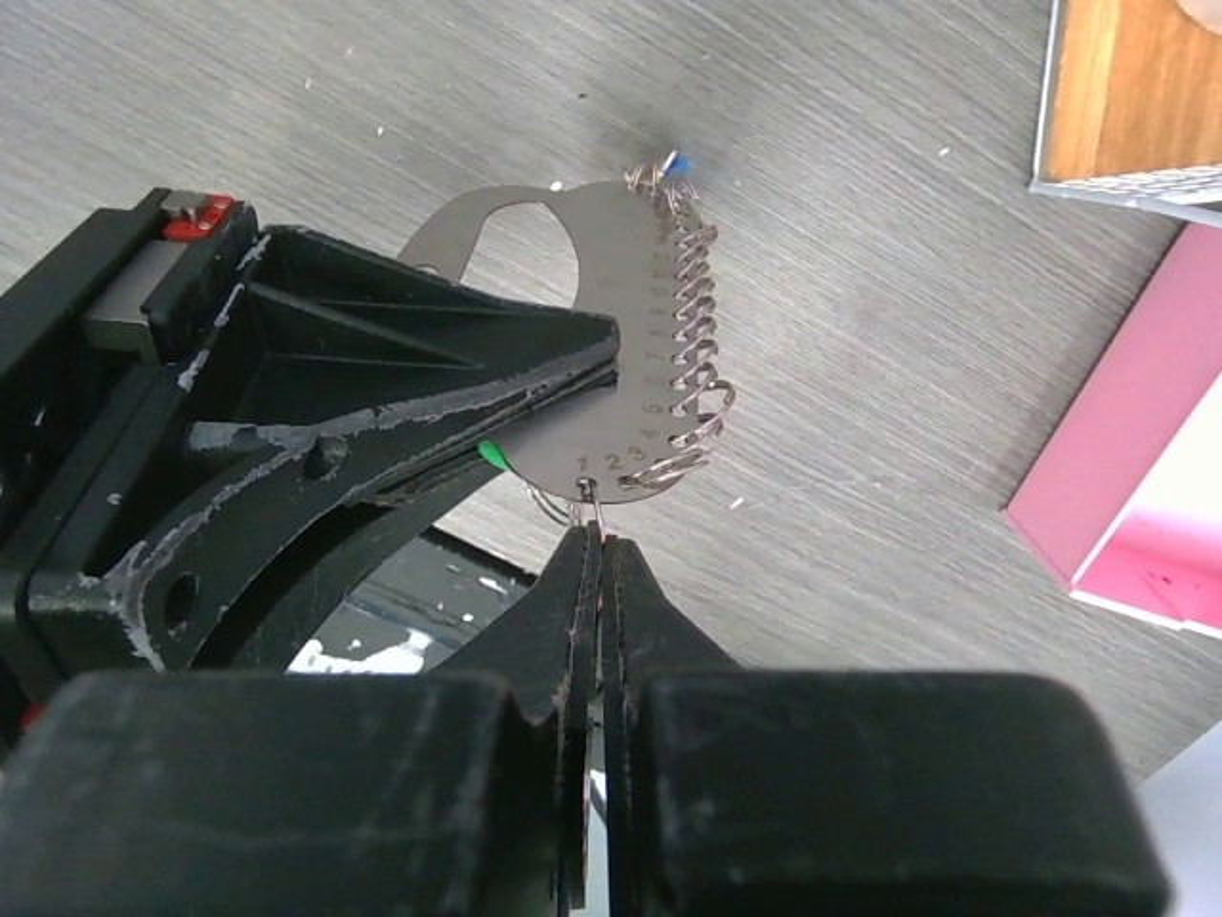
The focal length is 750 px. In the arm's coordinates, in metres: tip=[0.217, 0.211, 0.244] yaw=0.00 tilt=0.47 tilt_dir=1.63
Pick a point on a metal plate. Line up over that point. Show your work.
Metal plate: pixel (604, 434)
Spot straight below the gripper: (623, 307)
Offset right in the image ≈ -0.001 m
Offset up in the image ≈ 0.014 m (measured in the arm's xy plane; from this camera angle, the point appears below the landing spot)
Image right, in the arm's axes = (cos(yaw), sin(yaw)) = (cos(0.00), sin(0.00)) = (1.000, 0.000)
Image up, in the arm's axes = (-sin(yaw), cos(yaw)) = (0.000, 1.000)
Move = offset right × image right + offset up × image up = -0.001 × (1.000, 0.000) + 0.014 × (0.000, 1.000) = (-0.001, 0.014) m
Target = tip + move = (0.217, 0.211) + (-0.001, 0.014) = (0.216, 0.225) m
Distance to move = √((-0.001)² + 0.014²) = 0.014 m
Already lined up (within 0.02 m)? 0.014 < 0.02, so yes
